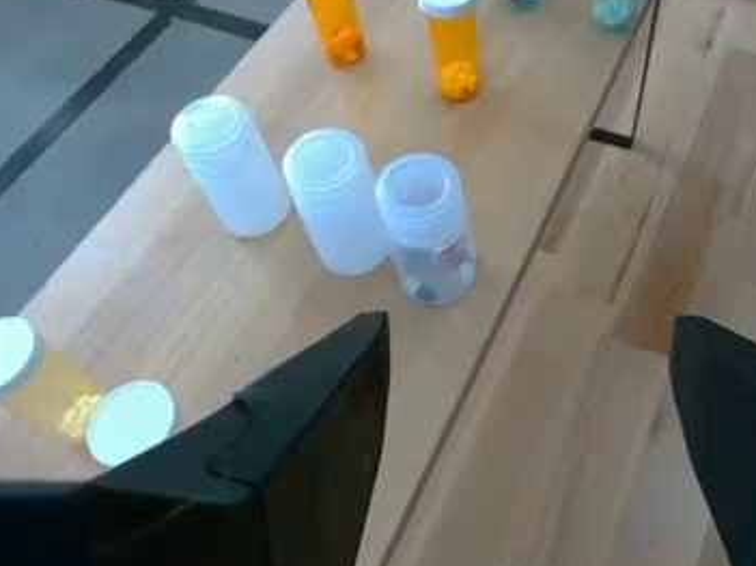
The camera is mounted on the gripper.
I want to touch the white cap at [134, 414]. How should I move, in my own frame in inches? About 4 inches to the left, 3 inches down and 3 inches forward.
